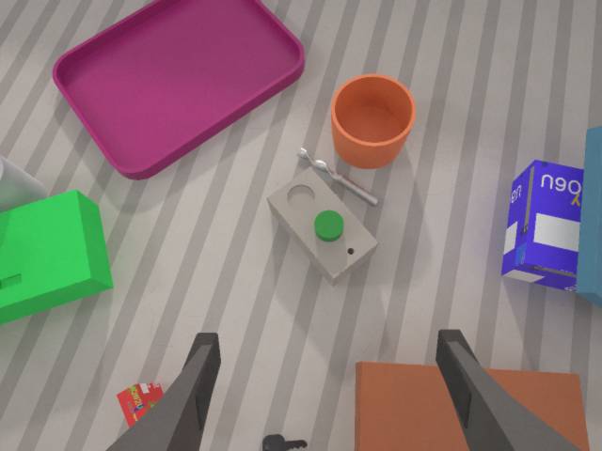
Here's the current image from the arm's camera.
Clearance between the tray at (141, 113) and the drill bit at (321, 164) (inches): 2.8
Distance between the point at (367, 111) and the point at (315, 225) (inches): 6.0
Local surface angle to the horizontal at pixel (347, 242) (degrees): 1
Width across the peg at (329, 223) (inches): 1.0
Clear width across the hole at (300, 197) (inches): 1.0
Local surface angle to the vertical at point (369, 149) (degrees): 1
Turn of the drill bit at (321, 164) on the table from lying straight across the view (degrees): 38
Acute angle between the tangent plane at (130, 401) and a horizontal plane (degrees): 0
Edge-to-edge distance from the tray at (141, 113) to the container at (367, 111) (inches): 2.6
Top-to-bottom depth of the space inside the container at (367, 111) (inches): 1.7
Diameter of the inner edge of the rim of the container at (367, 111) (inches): 2.8
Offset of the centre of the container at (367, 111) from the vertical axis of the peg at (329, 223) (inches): 4.6
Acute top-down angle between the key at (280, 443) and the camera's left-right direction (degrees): 5
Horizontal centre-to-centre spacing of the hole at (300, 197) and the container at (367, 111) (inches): 4.1
